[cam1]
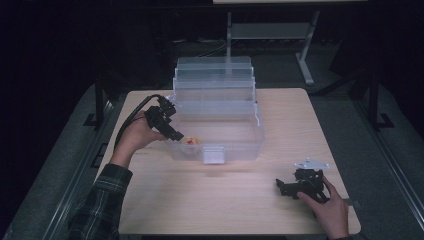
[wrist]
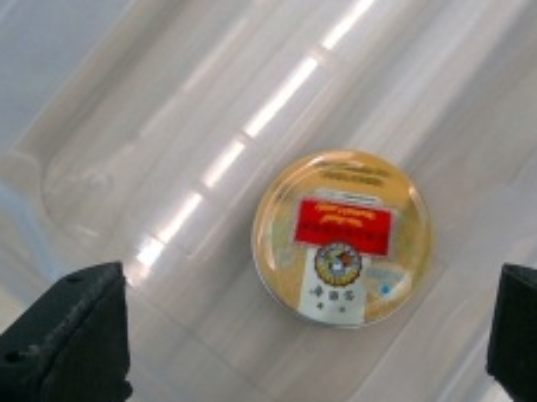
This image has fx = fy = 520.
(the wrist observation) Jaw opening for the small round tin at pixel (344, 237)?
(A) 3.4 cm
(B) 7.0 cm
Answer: (B)
